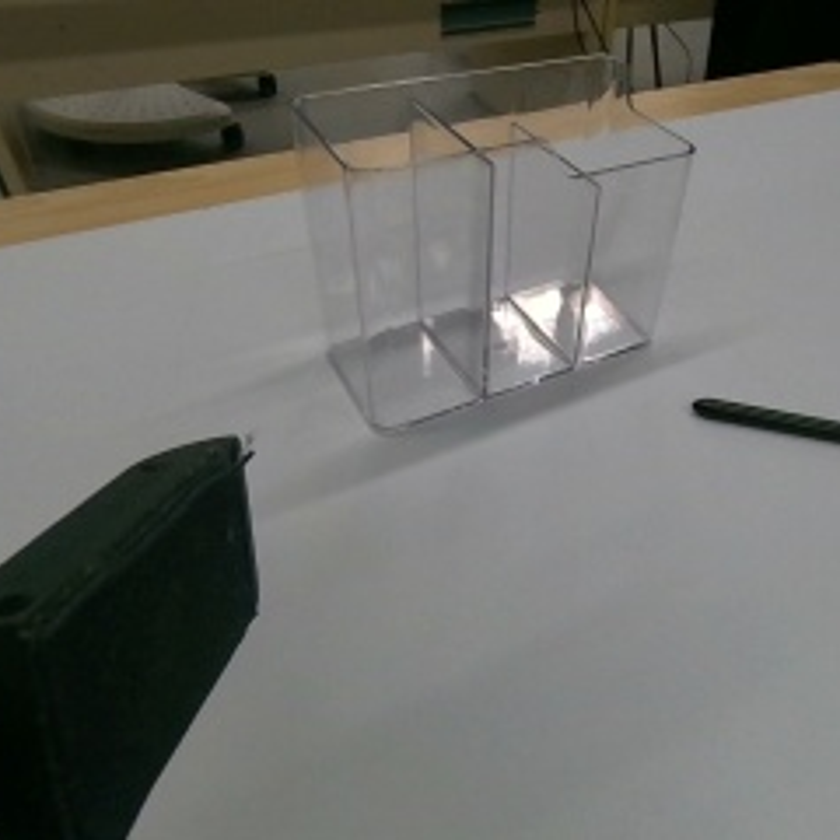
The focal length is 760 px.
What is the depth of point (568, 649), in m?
0.216
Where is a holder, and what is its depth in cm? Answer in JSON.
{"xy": [498, 180], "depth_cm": 22.9}
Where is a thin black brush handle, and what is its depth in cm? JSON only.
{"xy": [729, 411], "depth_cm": 28.9}
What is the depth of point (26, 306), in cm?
31.9
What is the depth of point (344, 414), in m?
0.282
